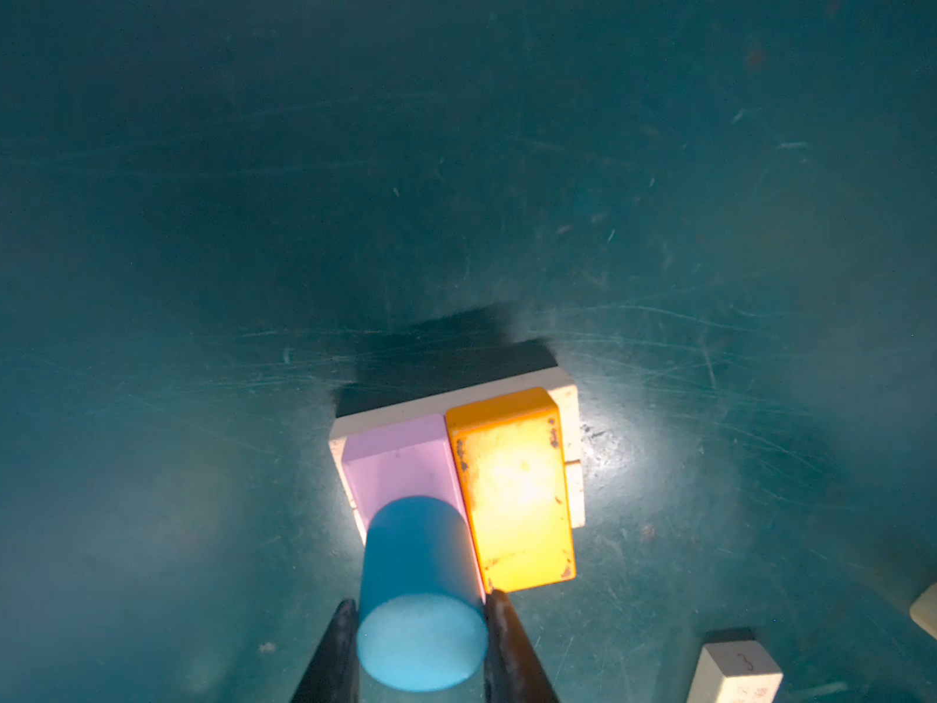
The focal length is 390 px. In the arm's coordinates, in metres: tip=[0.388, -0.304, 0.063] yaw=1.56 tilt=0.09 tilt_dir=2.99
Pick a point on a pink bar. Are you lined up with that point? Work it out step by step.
Pink bar: pixel (398, 462)
Spot straight below the gripper: (414, 608)
Offset right in the image ≈ -0.004 m
Offset up in the image ≈ 0.022 m
Image right, in the arm's axes = (cos(yaw), sin(yaw)) = (cos(1.56), sin(1.56)) = (0.011, 1.000)
Image up, in the arm's axes = (-sin(yaw), cos(yaw)) = (-1.000, 0.011)
Move = offset right * image right + offset up * image up = -0.004 * (0.011, 1.000) + 0.022 * (-1.000, 0.011) = (-0.022, -0.004) m
Goal = tip + move = (0.388, -0.304) + (-0.022, -0.004) = (0.366, -0.308) m
Distance to move = sqrt((-0.022)^2 + (-0.004)^2) = 0.022 m
Lined up (within 0.02 m)? 0.022 >= 0.02, so no
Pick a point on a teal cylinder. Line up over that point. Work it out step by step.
Teal cylinder: pixel (421, 631)
Spot straight below the gripper: (414, 608)
Offset right in the image ≈ 0.002 m
Offset up in the image ≈ 0.004 m
Image right, in the arm's axes = (cos(yaw), sin(yaw)) = (cos(1.56), sin(1.56)) = (0.011, 1.000)
Image up, in the arm's axes = (-sin(yaw), cos(yaw)) = (-1.000, 0.011)
Move = offset right * image right + offset up * image up = 0.002 * (0.011, 1.000) + 0.004 * (-1.000, 0.011) = (-0.004, 0.002) m
Goal = tip + move = (0.388, -0.304) + (-0.004, 0.002) = (0.384, -0.302) m
Distance to move = sqrt((-0.004)^2 + 0.002^2) = 0.004 m
Lined up already (within 0.02 m)? 0.004 < 0.02, so yes
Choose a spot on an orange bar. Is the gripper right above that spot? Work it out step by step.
Orange bar: pixel (503, 433)
Spot straight below the gripper: (414, 608)
Offset right in the image ≈ 0.025 m
Offset up in the image ≈ 0.030 m
Image right, in the arm's axes = (cos(yaw), sin(yaw)) = (cos(1.56), sin(1.56)) = (0.011, 1.000)
Image up, in the arm's axes = (-sin(yaw), cos(yaw)) = (-1.000, 0.011)
Move = offset right * image right + offset up * image up = 0.025 * (0.011, 1.000) + 0.030 * (-1.000, 0.011) = (-0.030, 0.025) m
Goal = tip + move = (0.388, -0.304) + (-0.030, 0.025) = (0.358, -0.279) m
Distance to move = sqrt((-0.030)^2 + 0.025^2) = 0.039 m
Lined up (within 0.02 m)? 0.039 >= 0.02, so no
